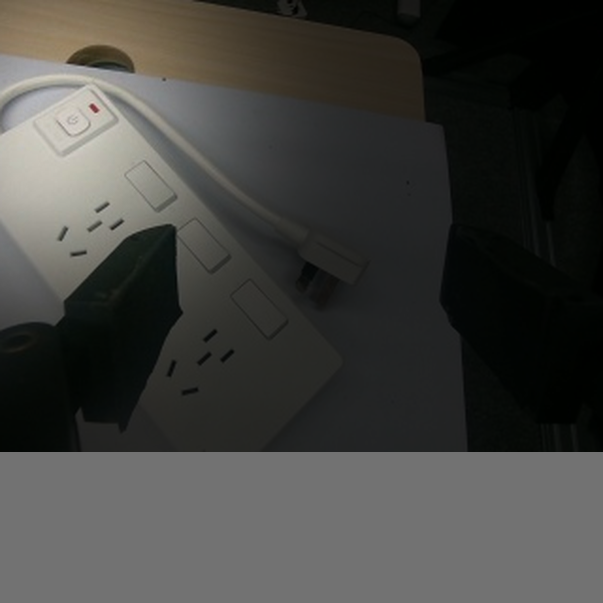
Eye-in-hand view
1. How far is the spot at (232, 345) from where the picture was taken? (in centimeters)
about 19.6 centimeters
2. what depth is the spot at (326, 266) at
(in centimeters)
about 21.3 centimeters
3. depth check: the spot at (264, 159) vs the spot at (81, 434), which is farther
the spot at (264, 159)
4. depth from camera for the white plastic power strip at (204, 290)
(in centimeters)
about 20.2 centimeters
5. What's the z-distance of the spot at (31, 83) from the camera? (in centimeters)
about 24.3 centimeters
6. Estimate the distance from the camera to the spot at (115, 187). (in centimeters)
about 21.1 centimeters
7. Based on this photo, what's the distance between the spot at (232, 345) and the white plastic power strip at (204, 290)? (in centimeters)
about 3.0 centimeters
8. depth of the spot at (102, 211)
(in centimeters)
about 20.6 centimeters
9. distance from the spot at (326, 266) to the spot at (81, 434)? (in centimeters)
about 14.6 centimeters
